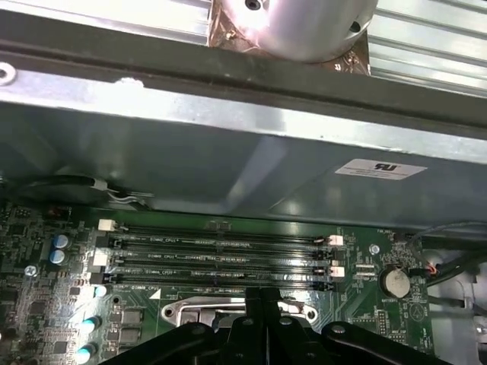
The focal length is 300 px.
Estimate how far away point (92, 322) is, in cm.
17.0
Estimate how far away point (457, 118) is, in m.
0.075
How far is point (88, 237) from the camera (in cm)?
18.9
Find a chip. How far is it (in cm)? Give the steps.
Position in the image: (129, 334)
Endpoints: (120, 335), (139, 335)
Size in pixels = 139 - 120 = 19 px
Real size: about 1.1 cm
Depth = focal length * real size / size in pixels = 300 * 1.1 / 19 = 17.4 cm
